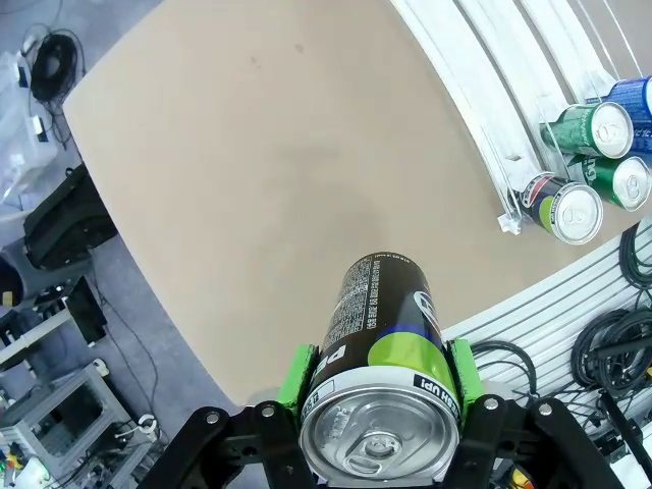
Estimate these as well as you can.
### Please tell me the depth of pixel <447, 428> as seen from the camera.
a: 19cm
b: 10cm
b

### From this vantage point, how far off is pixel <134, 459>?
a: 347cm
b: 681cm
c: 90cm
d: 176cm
d

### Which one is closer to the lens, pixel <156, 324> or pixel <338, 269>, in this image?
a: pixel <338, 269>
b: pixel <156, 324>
a

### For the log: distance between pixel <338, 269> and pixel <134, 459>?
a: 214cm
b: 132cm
a

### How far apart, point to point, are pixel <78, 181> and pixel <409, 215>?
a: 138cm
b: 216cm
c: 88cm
a

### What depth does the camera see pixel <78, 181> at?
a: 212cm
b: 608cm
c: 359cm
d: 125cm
d

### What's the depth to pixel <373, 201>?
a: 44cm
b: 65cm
a

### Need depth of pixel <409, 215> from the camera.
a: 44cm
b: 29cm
a

